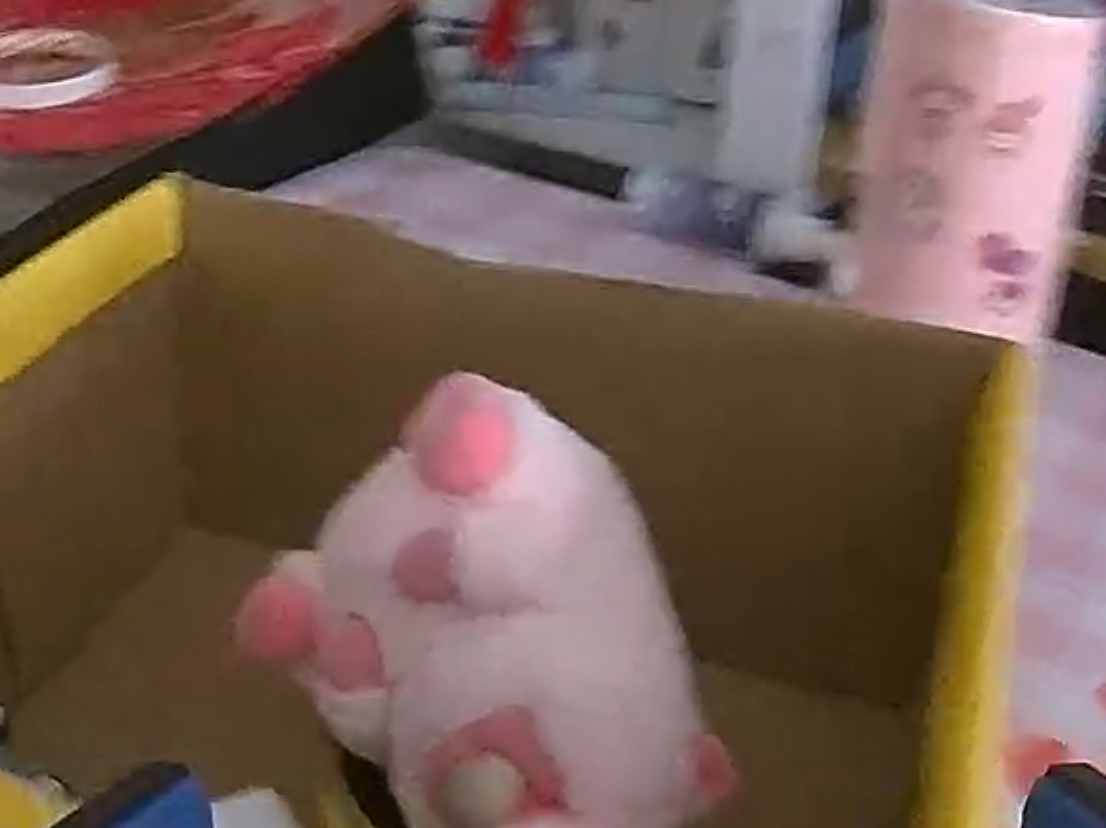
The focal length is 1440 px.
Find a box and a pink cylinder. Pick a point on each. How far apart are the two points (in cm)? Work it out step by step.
Box: pixel (60, 489), depth ~ 36.0 cm
Pink cylinder: pixel (986, 83), depth ~ 48.9 cm
Gap in the image plane ~ 31.4 cm
Depth gap = 48.9 - 36.0 = 12.9 cm
Total distance = sqrt(gap in the image plane**2 + depth gap**2) = sqrt(31.4**2 + 12.9**2) = 33.9 cm
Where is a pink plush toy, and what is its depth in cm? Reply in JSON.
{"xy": [485, 637], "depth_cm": 26.3}
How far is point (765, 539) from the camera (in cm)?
37.7
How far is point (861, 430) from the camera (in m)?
0.354
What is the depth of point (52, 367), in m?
0.344
